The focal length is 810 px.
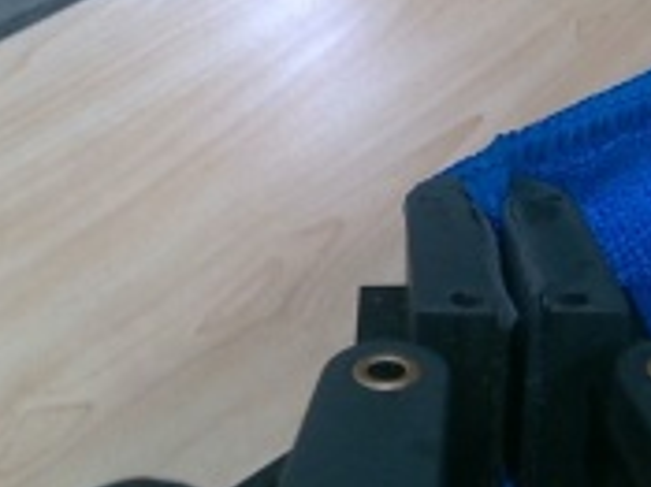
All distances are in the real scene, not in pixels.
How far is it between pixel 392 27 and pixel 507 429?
0.29 m

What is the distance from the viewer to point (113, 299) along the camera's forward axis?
0.27m

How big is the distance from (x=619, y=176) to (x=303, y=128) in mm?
207

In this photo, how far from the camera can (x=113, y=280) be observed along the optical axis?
10.98 inches

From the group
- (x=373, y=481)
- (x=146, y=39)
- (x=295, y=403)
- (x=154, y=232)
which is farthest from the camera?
(x=146, y=39)

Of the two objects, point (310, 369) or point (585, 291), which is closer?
point (585, 291)

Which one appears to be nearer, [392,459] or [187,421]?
[392,459]

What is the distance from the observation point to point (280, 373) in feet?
0.82

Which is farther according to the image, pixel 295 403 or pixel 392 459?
pixel 295 403

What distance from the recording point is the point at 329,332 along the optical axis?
0.26 meters

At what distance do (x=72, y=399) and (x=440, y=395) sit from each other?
8.09 inches

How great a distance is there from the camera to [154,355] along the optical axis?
0.851 feet

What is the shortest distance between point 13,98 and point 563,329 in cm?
31.5

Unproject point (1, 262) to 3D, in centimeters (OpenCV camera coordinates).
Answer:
(-11.1, 0.6, 29.0)

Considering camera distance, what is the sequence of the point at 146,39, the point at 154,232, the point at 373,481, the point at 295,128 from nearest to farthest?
1. the point at 373,481
2. the point at 154,232
3. the point at 295,128
4. the point at 146,39

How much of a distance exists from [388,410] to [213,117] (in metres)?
0.27

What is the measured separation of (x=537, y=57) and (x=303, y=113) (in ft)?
0.33

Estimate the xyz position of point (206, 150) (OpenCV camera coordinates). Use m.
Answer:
(-0.044, -0.036, 0.312)

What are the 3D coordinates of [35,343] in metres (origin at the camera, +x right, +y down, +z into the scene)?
(-0.091, 0.031, 0.267)

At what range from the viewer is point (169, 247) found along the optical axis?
0.28 metres

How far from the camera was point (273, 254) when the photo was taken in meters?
0.28

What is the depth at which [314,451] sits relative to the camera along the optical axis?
0.06 metres

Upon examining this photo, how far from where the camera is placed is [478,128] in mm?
303
